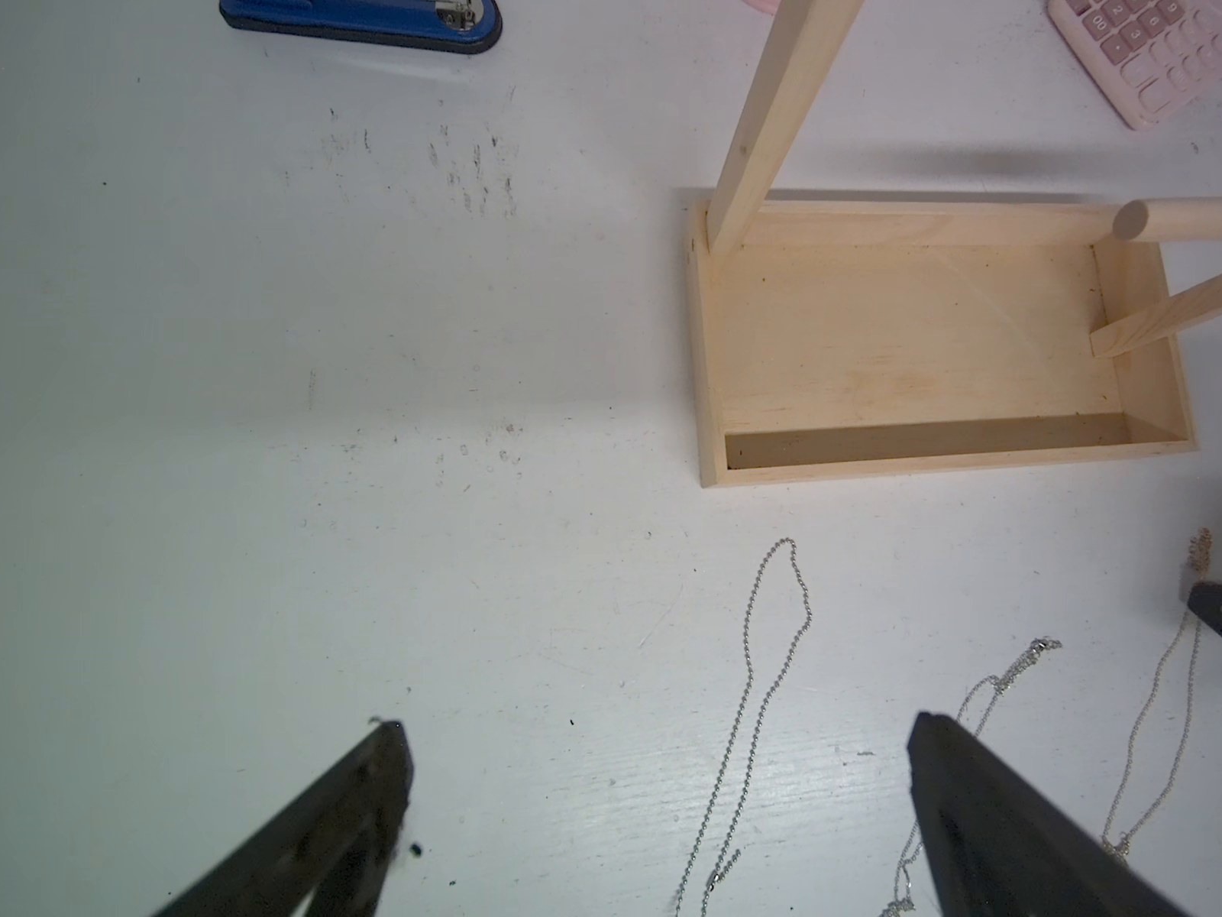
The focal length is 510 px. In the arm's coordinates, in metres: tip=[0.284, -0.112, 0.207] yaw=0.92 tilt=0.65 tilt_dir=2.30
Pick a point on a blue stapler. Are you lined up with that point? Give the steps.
Blue stapler: pixel (455, 33)
Where the gripper would land if it went straight down: (618, 611)
Gap right in the image ≈ -0.101 m
Gap up in the image ≈ 0.320 m
Image right, in the arm's axes = (cos(yaw), sin(yaw)) = (cos(0.92), sin(0.92)) = (0.606, 0.796)
Image up, in the arm's axes = (-sin(yaw), cos(yaw)) = (-0.796, 0.606)
Move = gap right · image right + gap up · image up = -0.101 · (0.606, 0.796) + 0.320 · (-0.796, 0.606) = (-0.316, 0.114) m
New position = tip + move = (0.284, -0.112) + (-0.316, 0.114) = (-0.032, 0.002) m
Distance to move = √((-0.316)² + 0.114²) = 0.336 m
Lined up (within 0.02 m)? 0.336 ≥ 0.02, so no
